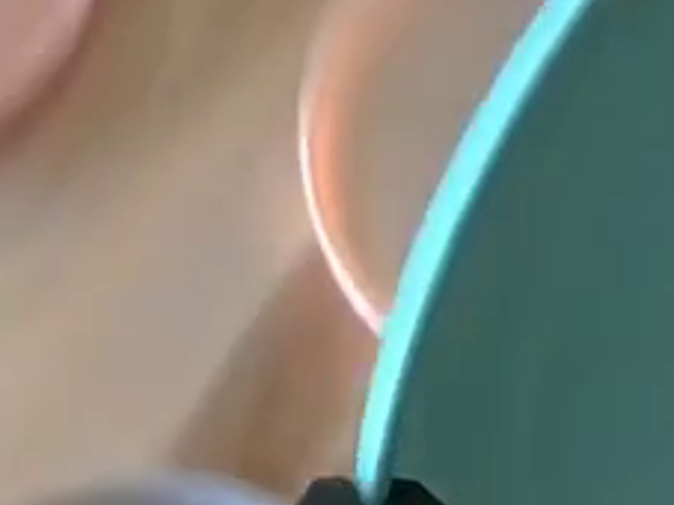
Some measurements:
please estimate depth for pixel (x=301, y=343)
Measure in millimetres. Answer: 321 millimetres
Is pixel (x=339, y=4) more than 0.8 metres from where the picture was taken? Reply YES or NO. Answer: NO
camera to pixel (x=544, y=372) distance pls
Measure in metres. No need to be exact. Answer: 0.12 metres
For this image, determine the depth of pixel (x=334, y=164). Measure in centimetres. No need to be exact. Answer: 33 centimetres
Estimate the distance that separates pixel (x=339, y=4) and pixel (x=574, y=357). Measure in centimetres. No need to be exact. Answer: 26 centimetres
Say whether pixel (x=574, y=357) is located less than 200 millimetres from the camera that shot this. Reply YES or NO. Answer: YES
